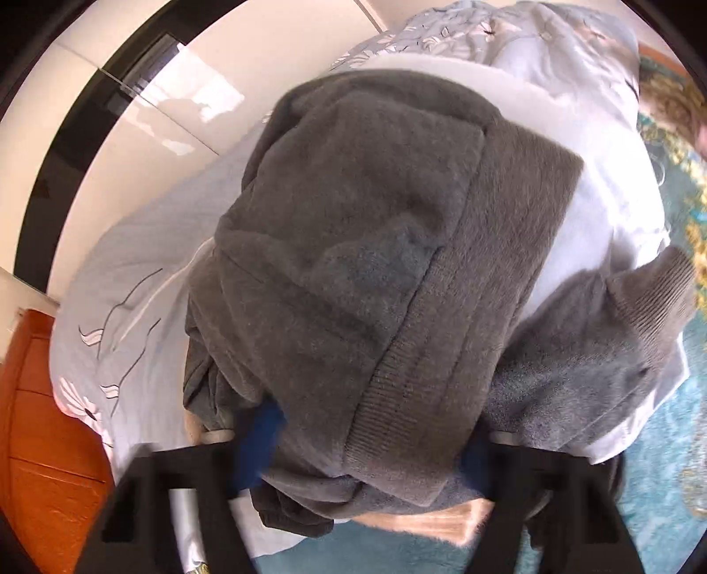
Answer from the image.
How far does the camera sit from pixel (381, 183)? Approx. 118 mm.
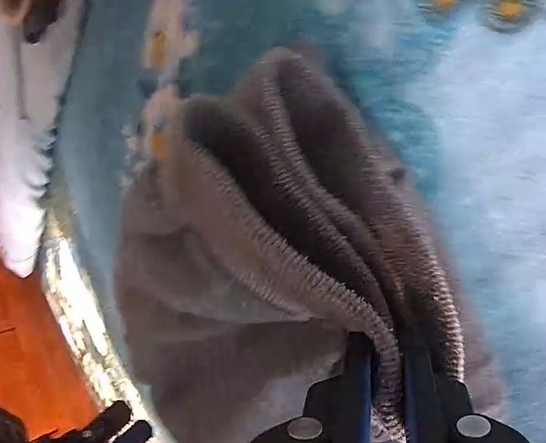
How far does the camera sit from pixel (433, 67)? Approx. 142 mm.
